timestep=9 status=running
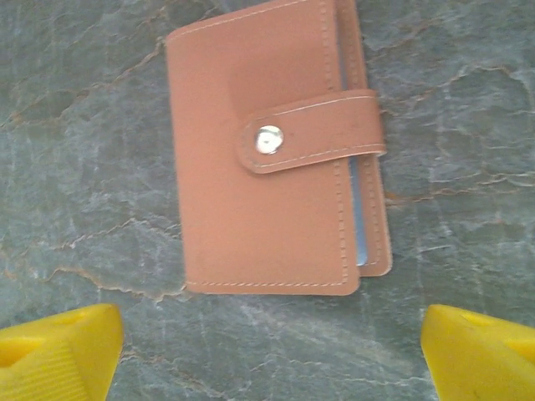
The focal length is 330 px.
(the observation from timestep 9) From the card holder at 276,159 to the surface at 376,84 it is 4.8 centimeters.
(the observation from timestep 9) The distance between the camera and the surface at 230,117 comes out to 11.9 centimeters.
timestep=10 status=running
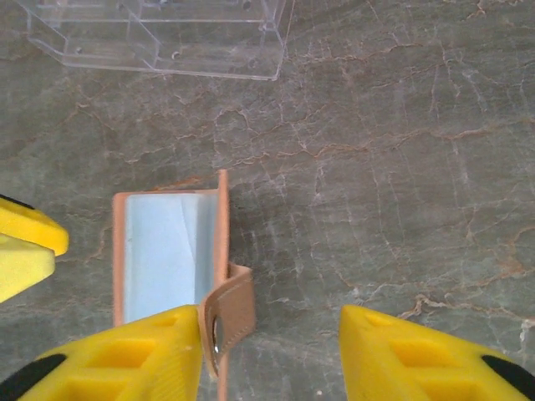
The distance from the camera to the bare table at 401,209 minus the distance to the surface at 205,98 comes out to -4.7 centimeters.
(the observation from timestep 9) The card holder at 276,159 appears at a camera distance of 10.8 centimeters.
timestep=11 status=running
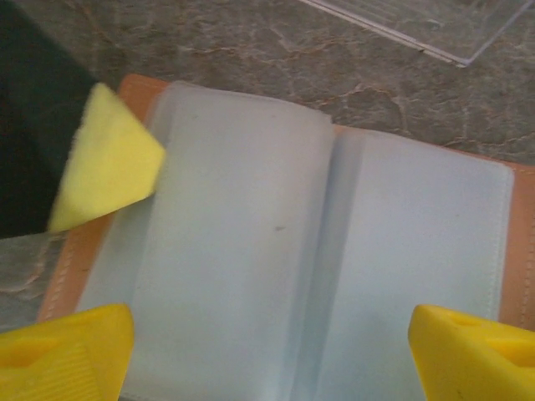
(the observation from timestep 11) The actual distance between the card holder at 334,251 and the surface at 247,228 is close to 3.0 centimeters.
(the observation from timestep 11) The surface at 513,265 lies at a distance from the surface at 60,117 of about 14.5 centimeters.
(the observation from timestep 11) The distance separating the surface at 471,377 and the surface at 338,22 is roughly 12.5 centimeters.
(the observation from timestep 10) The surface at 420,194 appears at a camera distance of 17.8 centimeters.
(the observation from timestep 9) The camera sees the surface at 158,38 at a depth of 16.2 centimeters.
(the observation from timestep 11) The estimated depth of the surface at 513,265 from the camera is 11.5 centimeters.
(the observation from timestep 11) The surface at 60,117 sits 6.8 centimeters from the camera.
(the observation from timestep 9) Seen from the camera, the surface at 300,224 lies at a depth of 10.8 centimeters.
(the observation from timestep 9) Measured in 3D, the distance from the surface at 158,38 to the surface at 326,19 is 9.3 centimeters.
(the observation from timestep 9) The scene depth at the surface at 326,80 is 10.8 centimeters.
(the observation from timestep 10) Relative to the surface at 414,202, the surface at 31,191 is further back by 10.4 centimeters.
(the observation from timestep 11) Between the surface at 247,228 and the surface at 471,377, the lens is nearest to the surface at 471,377.
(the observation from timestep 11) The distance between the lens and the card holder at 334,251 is 10.7 centimeters.
